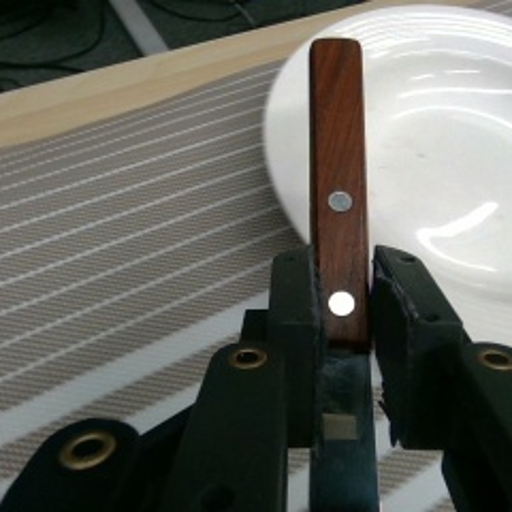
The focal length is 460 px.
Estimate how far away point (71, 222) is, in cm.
20.3
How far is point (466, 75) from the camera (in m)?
0.25
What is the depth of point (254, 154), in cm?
23.5
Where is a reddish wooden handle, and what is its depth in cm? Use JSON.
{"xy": [338, 218], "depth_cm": 10.1}
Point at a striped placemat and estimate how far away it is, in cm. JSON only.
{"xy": [116, 229], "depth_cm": 20.4}
